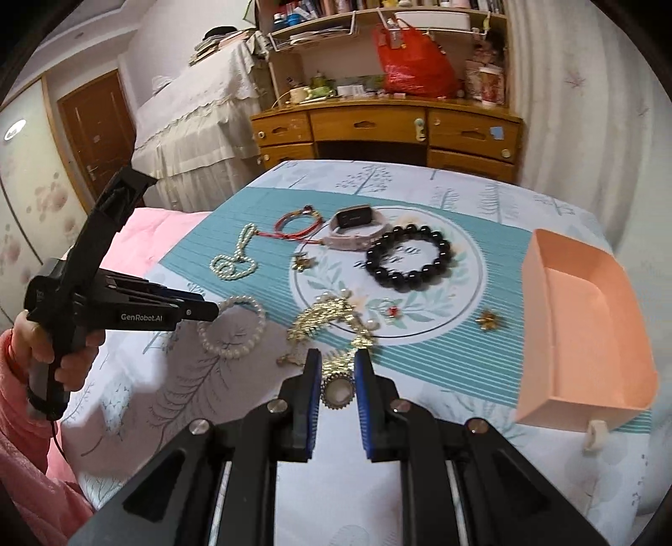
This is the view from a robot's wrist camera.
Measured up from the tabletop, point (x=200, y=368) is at 0 cm.
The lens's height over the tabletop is 17 cm.
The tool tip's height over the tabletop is 5 cm.
